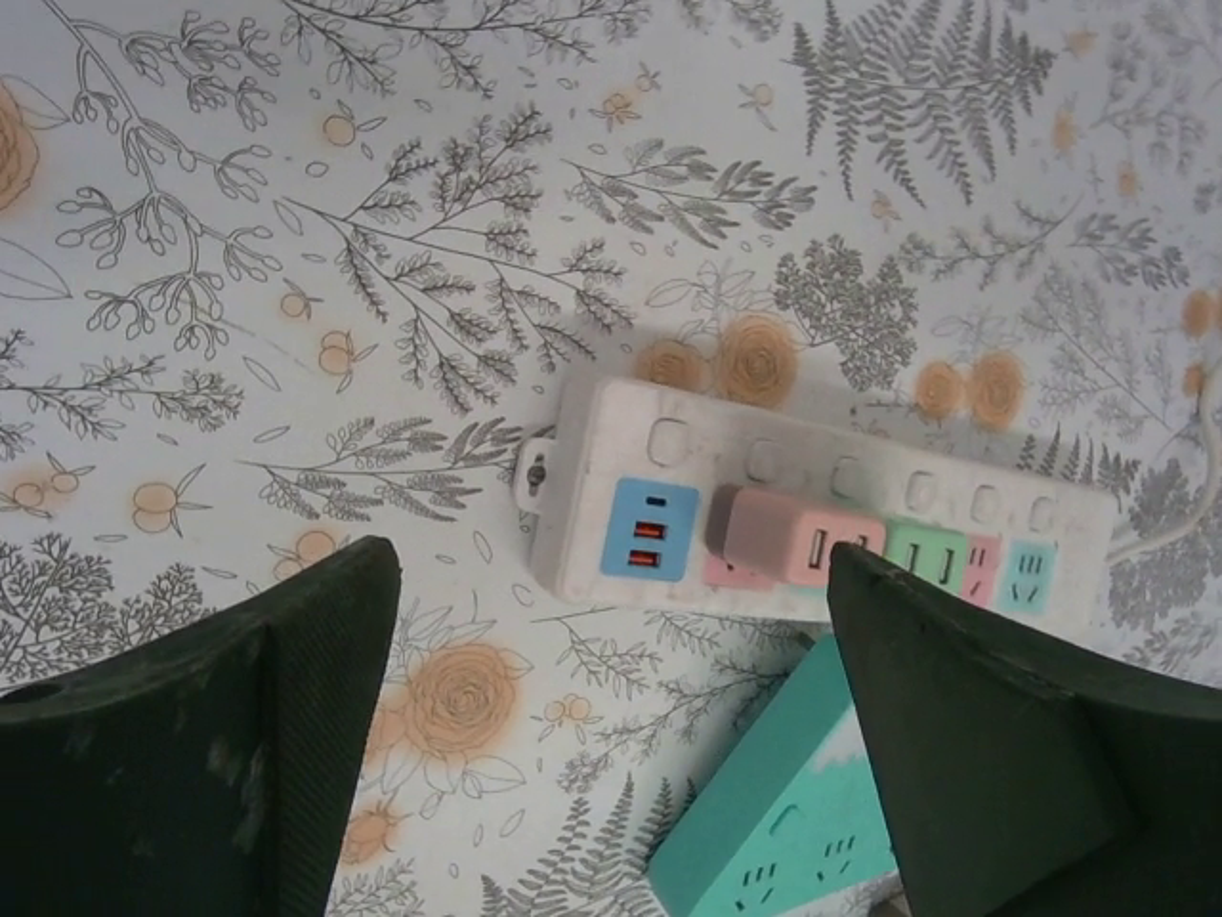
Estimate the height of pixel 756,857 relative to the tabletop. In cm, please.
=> around 3.7 cm
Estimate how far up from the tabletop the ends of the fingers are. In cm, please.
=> around 12.2 cm
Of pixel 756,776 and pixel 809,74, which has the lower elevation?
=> pixel 809,74
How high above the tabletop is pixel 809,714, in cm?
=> around 3.7 cm
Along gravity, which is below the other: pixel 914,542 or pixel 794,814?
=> pixel 794,814
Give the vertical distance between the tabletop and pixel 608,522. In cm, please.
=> around 3.1 cm
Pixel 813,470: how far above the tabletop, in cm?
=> around 3.0 cm
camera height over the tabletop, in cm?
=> around 25.2 cm
